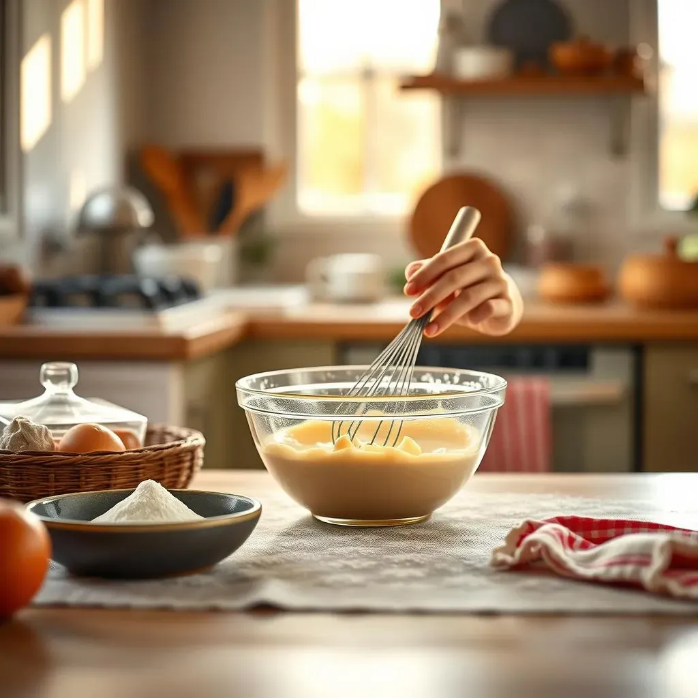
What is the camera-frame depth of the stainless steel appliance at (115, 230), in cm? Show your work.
Edge pixels: (114, 185), (113, 274)
Actual size across the view ~ 23.5 cm
Size in pixels = sqrt((114 - 113)**2 + (274 - 185)**2) = 89 px
Focal length ~ 1120 px
Depth = focal length * actual size / size in pixels = 1120 * 23.5 / 89 = 295.7 cm
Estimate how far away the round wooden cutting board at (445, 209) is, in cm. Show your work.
Edge pixels: (407, 222), (517, 222)
Actual size across the view ~ 35.3 cm
Size in pixels = 517 - 407 = 110 px
Depth = focal length * actual size / size in pixels = 1120 * 35.3 / 110 = 359.4 cm
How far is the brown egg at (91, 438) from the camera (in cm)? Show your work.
Edge pixels: (57, 447), (124, 444)
Actual size across the view ~ 6.4 cm
Size in pixels = sqrt((124 - 57)**2 + (447 - 444)**2) = 67 px
Depth = focal length * actual size / size in pixels = 1120 * 6.4 / 67 = 107.0 cm
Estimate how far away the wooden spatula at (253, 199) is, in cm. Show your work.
Edge pixels: (217, 233), (286, 166)
Actual size across the view ~ 30.9 cm
Size in pixels = sqrt((286 - 217)**2 + (233 - 166)**2) = 96 px
Depth = focal length * actual size / size in pixels = 1120 * 30.9 / 96 = 360.5 cm
